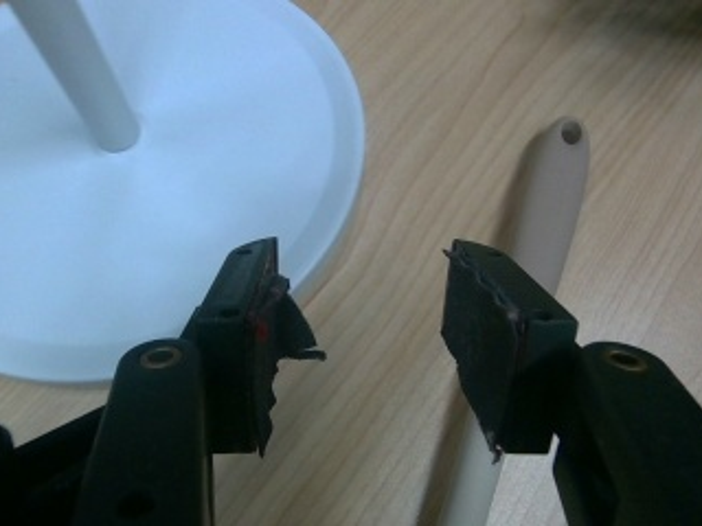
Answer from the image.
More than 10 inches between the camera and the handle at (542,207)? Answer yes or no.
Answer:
no
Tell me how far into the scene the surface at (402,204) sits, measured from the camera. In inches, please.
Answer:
roughly 8 inches
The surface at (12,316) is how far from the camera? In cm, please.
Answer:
roughly 17 centimeters
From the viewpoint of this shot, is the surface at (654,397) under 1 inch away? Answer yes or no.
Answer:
no
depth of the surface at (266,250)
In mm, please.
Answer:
roughly 104 millimeters
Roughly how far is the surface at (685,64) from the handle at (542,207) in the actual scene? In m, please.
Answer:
roughly 0.13 meters
